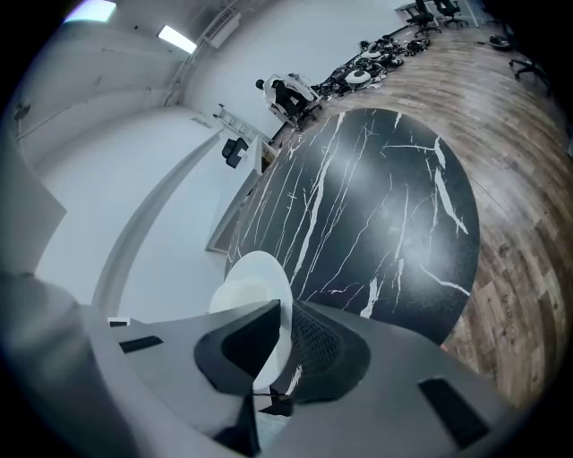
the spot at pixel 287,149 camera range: 518mm
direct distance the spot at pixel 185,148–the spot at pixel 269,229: 2363mm
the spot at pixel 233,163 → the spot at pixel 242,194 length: 1565mm
